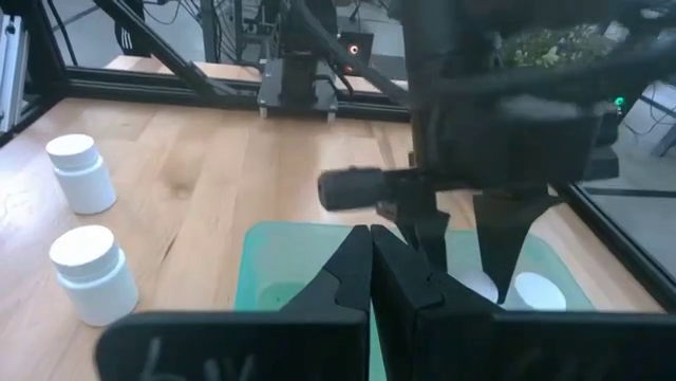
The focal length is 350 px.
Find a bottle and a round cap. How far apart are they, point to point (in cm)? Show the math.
Bottle: pixel (80, 170), depth ≈ 31.0 cm
Round cap: pixel (71, 148), depth ≈ 30.4 cm
Gap across the image ≈ 2.0 cm
Depth gap = 31.0 − 30.4 = 0.6 cm
Total distance = √(gap across the image² + depth gap²) = √(2.0² + 0.6²) = 2.1 cm
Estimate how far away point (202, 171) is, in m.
0.413
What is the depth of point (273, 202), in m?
0.388
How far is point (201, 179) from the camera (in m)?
0.402
